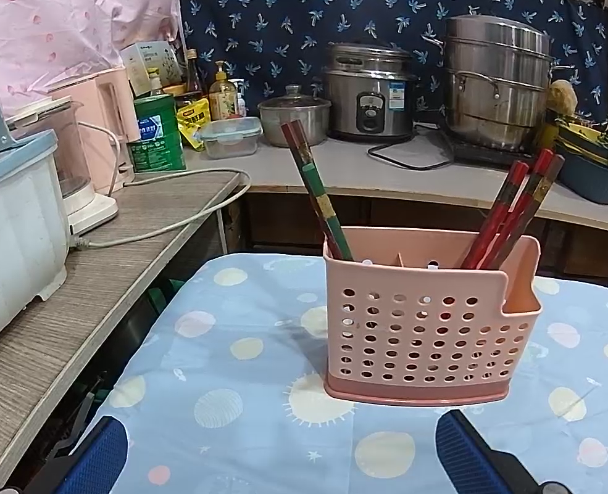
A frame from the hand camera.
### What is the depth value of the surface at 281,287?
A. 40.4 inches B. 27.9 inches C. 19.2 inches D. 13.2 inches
C

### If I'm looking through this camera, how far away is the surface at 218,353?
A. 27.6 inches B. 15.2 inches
B

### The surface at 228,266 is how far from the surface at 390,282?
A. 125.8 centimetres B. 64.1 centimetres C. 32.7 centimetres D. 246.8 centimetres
C

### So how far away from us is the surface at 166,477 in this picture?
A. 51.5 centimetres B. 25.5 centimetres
B

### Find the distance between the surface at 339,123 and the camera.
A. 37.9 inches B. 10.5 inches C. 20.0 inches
A

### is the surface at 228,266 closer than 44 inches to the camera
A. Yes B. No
A

